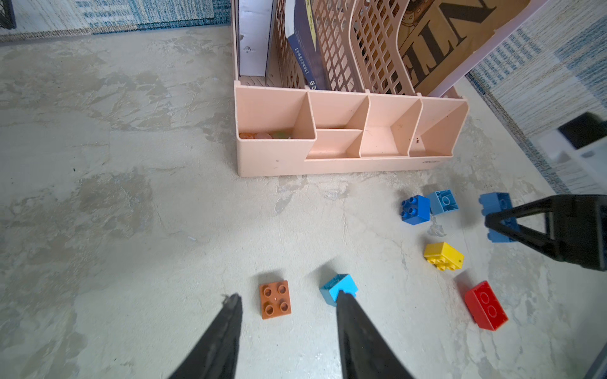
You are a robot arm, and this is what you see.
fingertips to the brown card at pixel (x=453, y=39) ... Right 20 cm / up 12 cm / forward 25 cm.
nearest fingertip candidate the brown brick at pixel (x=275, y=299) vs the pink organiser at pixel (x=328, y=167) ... The brown brick.
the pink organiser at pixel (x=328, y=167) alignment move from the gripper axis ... Right 5 cm / down 2 cm.
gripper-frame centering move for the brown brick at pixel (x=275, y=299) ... Left 2 cm / down 12 cm.
